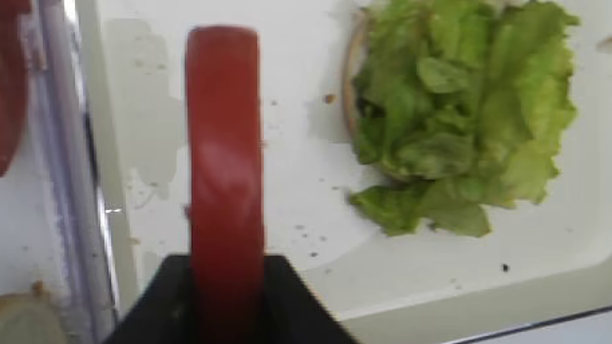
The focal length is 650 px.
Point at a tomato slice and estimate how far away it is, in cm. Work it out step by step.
Location: (222, 58)
Edges: (192, 257), (263, 256)
Span in pixels = √((263 - 192)² + (257 - 256)²) = 71 px
Physical span ≈ 1.2 cm
Distance = focal length · physical span / span in pixels = 650 · 1.2 / 71 = 11.0 cm
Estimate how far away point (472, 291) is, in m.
0.308
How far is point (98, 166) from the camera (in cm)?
26.8
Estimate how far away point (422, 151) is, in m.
0.244
